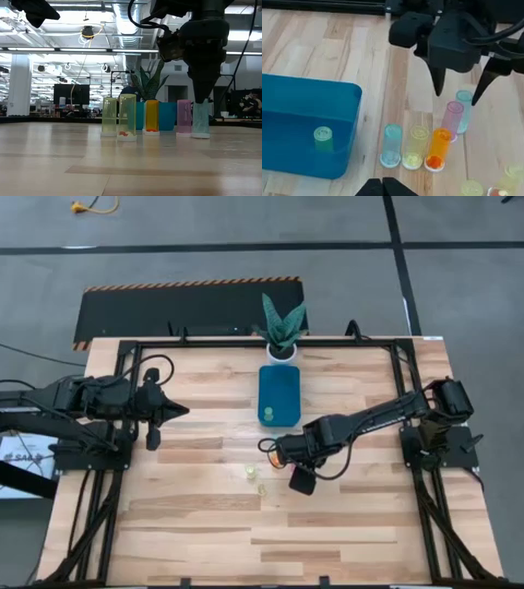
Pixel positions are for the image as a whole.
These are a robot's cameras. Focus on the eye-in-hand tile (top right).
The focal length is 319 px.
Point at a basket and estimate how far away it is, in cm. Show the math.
Position in the image: (289, 125)
Opposite edges: (273, 169), (288, 76)
Size in the image = √((288 − 273)² + (169 − 76)²) = 94 px
Real size ≈ 13.5 cm
Depth = focal length × real size / size in the image = 319 × 13.5 / 94 = 45.8 cm
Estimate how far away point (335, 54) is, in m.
0.602
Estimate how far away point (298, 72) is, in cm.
56.8
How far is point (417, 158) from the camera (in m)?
0.415
